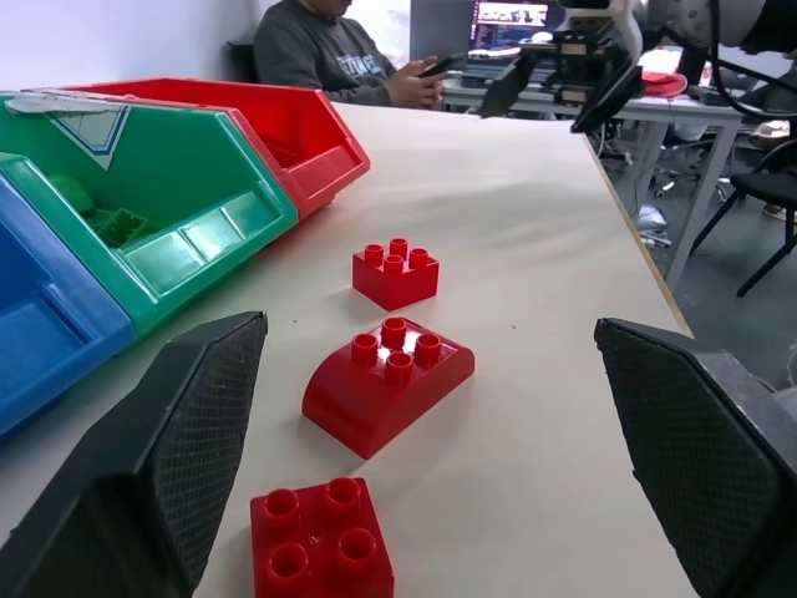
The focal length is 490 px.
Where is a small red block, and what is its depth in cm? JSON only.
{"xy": [391, 374], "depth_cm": 16.5}
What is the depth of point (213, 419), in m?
0.07
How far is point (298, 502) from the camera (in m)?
0.12
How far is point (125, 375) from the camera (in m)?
0.19
